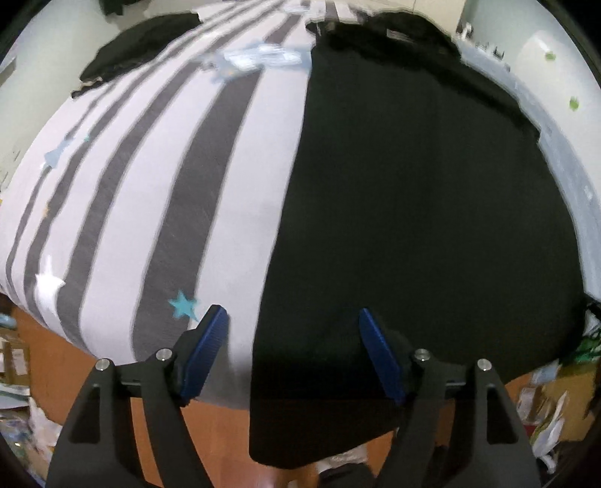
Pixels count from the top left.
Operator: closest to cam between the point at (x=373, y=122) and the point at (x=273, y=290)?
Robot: point at (x=273, y=290)
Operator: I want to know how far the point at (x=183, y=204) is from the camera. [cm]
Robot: 16.0
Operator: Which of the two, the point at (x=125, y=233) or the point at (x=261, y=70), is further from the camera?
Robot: point at (x=261, y=70)
